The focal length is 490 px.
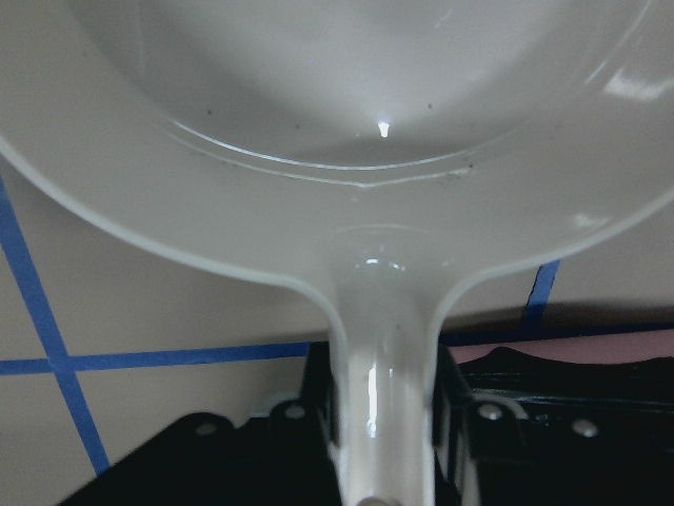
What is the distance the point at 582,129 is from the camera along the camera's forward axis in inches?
6.74

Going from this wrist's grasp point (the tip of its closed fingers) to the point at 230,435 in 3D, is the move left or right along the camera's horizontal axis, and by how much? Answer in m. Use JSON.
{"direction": "left", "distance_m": 0.036}

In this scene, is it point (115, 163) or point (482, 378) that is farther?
point (482, 378)

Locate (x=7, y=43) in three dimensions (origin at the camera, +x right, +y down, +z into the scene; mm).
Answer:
(-91, -56, 132)

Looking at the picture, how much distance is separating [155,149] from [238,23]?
51 mm

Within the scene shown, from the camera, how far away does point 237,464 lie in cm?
10.1

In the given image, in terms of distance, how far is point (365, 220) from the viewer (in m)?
0.17

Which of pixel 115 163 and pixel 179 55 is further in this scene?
pixel 179 55

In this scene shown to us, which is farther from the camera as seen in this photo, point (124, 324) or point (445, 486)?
point (124, 324)

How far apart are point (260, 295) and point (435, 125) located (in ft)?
0.36

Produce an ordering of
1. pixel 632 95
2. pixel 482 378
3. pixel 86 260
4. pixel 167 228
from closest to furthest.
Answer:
1. pixel 167 228
2. pixel 632 95
3. pixel 86 260
4. pixel 482 378

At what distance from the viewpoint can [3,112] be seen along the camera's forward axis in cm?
12.4

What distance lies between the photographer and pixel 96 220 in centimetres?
12.8

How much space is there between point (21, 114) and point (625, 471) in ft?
0.53

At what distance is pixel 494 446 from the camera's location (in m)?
0.09

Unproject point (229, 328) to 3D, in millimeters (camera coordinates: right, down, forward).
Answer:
(-56, 37, 238)

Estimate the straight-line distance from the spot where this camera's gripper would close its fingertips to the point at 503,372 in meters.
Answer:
0.10

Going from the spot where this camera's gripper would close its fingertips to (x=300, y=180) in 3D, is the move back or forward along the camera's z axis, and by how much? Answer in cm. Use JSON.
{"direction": "forward", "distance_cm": 2.4}

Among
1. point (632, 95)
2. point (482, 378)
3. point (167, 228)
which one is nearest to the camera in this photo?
point (167, 228)

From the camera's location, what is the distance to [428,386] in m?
0.14

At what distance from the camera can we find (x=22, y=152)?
124mm

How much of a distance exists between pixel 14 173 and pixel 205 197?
8.5 cm

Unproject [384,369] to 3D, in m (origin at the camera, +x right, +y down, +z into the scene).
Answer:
(0.011, 0.034, 0.143)

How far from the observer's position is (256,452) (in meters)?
0.10

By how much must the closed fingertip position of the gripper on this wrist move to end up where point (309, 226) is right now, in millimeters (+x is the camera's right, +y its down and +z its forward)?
(-24, -47, 6)

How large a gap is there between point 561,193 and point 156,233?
0.13 m
